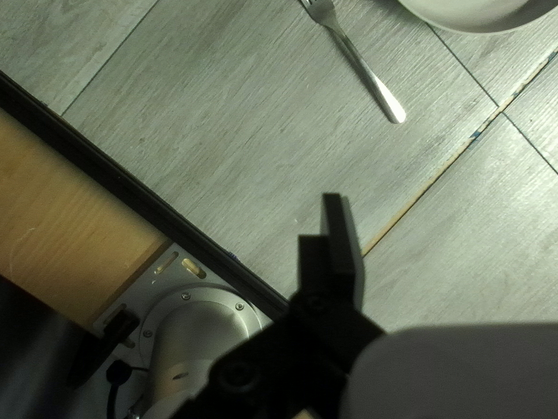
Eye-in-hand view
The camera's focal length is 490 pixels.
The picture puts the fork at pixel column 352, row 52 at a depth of 46 centimetres.
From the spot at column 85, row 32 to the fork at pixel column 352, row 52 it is 24 centimetres.
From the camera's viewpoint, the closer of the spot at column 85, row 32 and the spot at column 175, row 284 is the spot at column 85, row 32.
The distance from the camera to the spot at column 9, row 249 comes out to 47 centimetres.
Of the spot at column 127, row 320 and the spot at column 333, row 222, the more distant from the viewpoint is the spot at column 127, row 320.
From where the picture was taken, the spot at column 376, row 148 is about 49 centimetres away.
